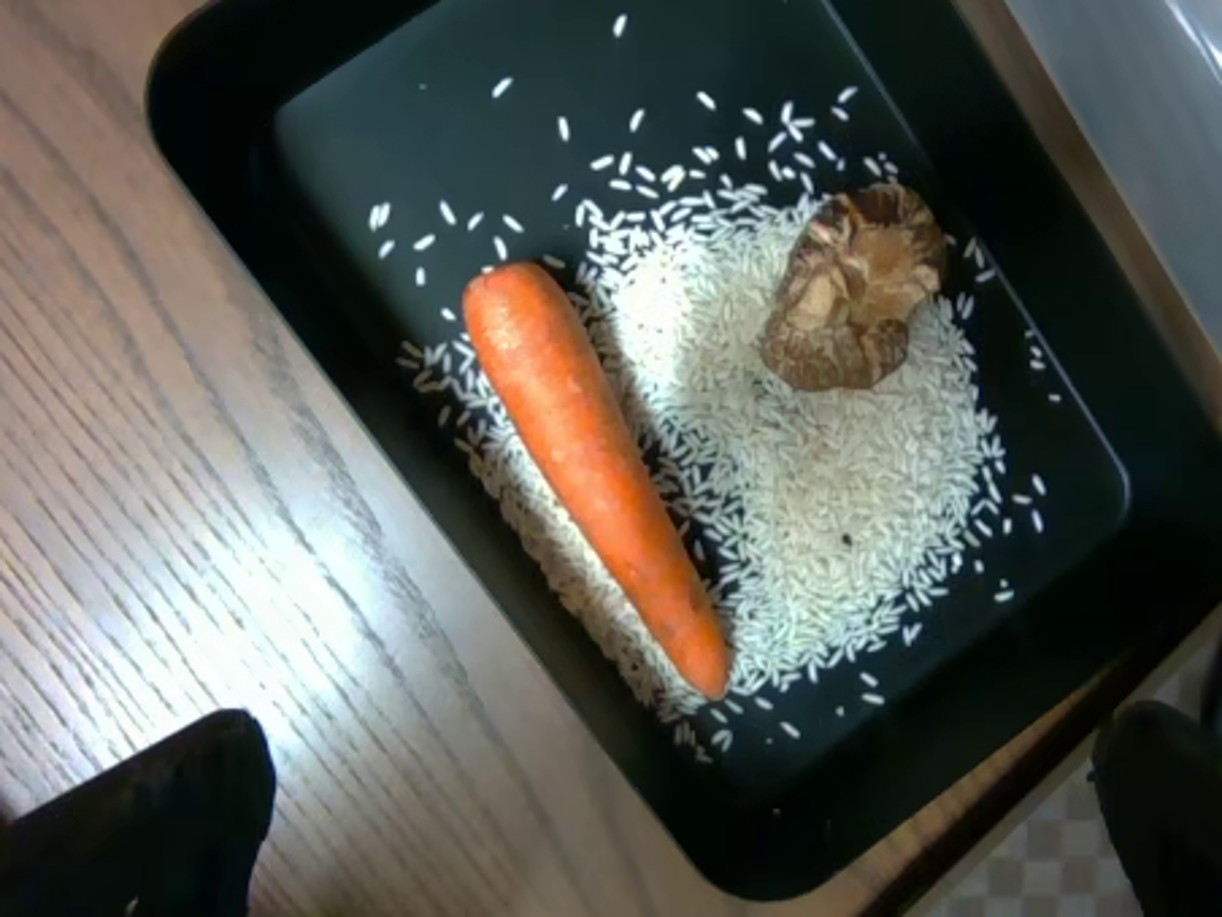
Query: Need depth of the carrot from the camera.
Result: 22.7 cm from the camera.
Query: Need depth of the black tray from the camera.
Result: 24.6 cm from the camera.
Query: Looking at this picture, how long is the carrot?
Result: It's about 13.3 cm long.
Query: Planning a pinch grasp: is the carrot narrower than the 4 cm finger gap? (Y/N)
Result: Y
